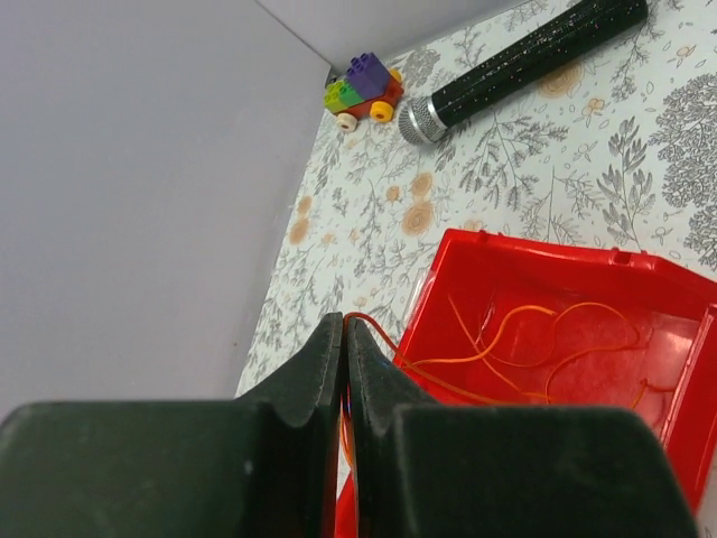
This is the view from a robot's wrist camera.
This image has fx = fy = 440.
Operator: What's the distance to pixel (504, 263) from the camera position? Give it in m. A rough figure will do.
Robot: 0.32 metres.
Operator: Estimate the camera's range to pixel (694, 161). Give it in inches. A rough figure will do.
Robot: 12 inches.
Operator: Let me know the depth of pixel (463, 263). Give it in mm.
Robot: 330 millimetres.
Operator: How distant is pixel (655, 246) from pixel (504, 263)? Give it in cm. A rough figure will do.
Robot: 10 centimetres.
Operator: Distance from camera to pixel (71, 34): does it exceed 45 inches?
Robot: No.
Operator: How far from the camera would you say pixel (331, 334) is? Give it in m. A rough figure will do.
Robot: 0.12 metres.
